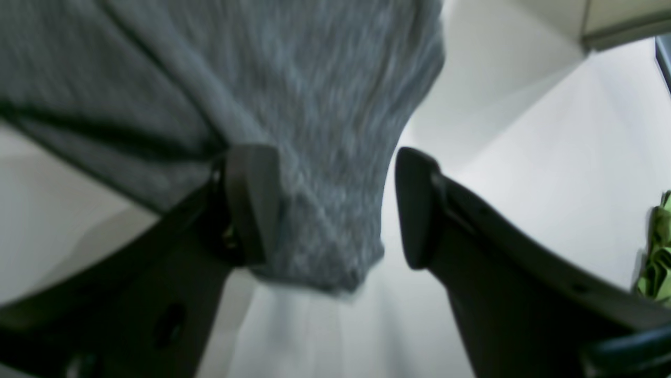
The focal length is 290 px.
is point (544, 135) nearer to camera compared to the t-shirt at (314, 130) Nope.
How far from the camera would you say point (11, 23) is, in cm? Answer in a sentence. From where the picture was taken, point (11, 23) is about 10.6 cm away.
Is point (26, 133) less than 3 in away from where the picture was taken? Nope.
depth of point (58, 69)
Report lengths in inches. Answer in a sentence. Point (58, 69) lies at roughly 4.5 in from the camera.
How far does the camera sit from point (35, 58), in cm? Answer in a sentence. The camera sees point (35, 58) at a depth of 11.0 cm.
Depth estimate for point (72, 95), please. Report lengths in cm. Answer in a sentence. Point (72, 95) has a depth from the camera of 11.5 cm.
